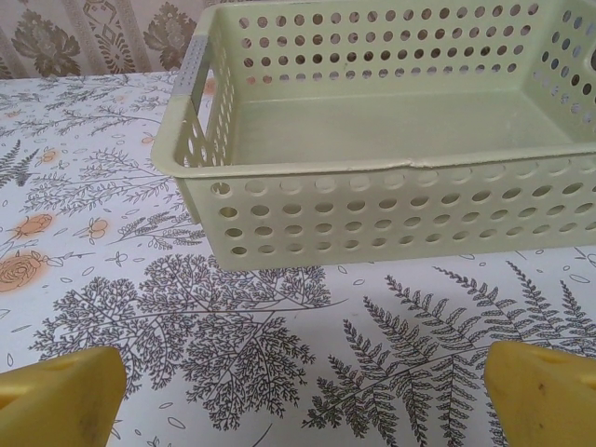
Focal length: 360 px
- nearer of point (47, 218) and the basket seen at (391, 209): the basket seen at (391, 209)
- nearer of point (60, 353) and point (73, 414): point (73, 414)
- measured depth of point (175, 92): 7.4 inches
- point (167, 314) distance from lens: 7.6 inches
